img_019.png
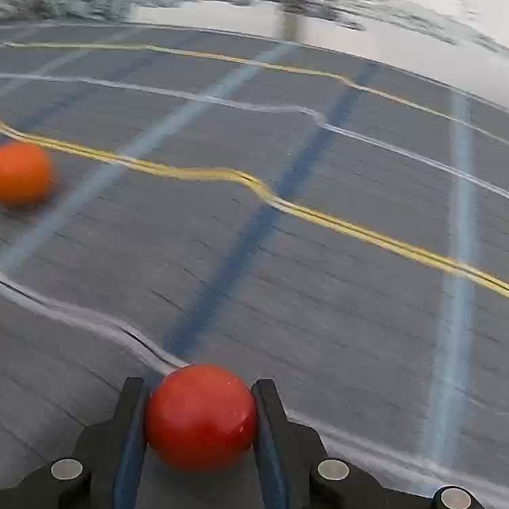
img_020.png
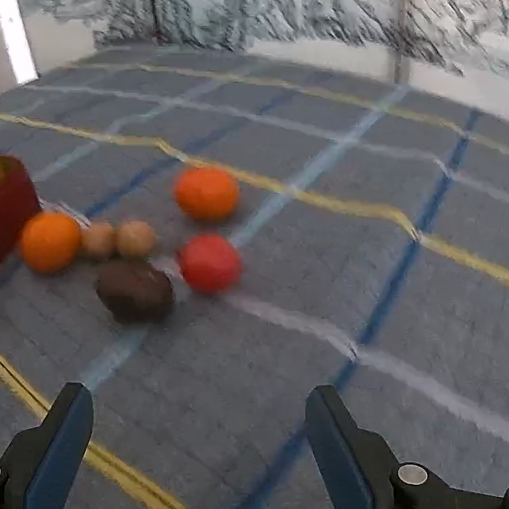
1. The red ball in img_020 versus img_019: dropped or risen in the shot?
risen
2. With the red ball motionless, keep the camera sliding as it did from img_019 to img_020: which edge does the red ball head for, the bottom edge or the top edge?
the top edge
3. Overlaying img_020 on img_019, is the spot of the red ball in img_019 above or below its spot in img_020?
below
